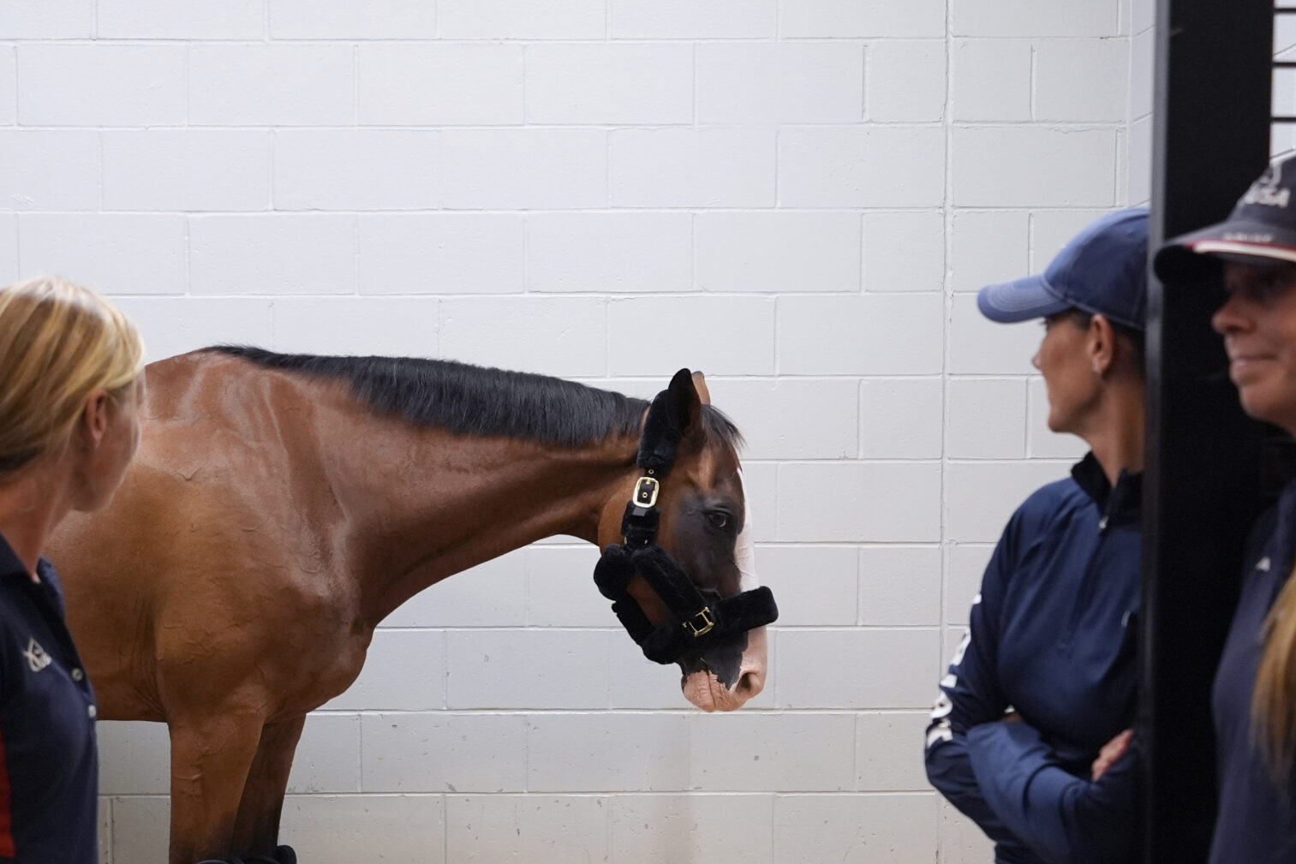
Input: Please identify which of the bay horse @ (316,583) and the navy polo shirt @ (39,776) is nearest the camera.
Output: the navy polo shirt
